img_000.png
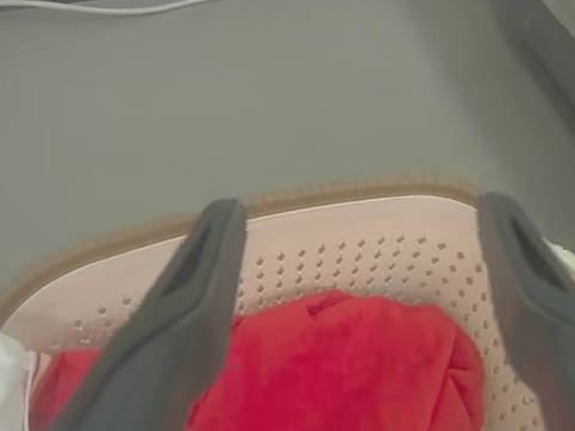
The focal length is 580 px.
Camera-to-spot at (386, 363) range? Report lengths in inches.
The depth is 14.3 inches.
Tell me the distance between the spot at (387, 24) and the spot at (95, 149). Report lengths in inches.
Approximately 13.4 inches.
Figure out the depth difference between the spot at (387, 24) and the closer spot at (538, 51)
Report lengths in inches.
My estimate is 3.5 inches.
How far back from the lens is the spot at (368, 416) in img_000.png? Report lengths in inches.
Close to 13.4 inches.
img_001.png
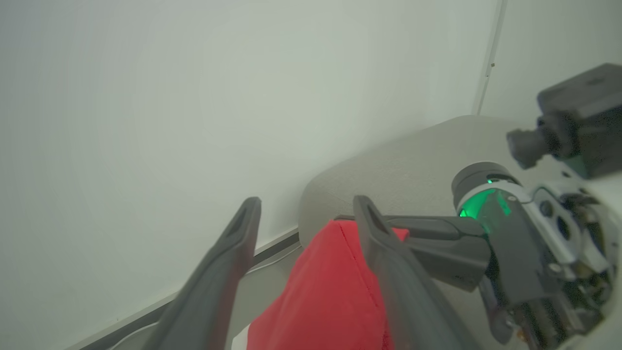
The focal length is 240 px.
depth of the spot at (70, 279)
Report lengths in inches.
That's 19.6 inches.
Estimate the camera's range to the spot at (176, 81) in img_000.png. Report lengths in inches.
Maybe 22.9 inches.
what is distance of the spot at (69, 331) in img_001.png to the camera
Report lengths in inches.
It's roughly 20.9 inches from the lens.
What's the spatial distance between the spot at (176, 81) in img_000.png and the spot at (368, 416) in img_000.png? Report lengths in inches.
~14.8 inches
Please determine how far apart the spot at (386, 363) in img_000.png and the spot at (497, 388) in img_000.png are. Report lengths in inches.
They're about 3.3 inches apart.
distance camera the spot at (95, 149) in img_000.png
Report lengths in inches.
21.0 inches.
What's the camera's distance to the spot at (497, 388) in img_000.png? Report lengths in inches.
The camera is 15.0 inches from the spot at (497, 388) in img_000.png.
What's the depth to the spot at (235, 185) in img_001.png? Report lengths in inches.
It's roughly 27.3 inches from the lens.
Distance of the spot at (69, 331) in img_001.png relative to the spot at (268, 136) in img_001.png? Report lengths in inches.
That's roughly 27.6 inches.
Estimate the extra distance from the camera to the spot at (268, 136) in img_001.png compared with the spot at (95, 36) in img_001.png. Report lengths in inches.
The spot at (268, 136) in img_001.png is 12.2 inches farther back.
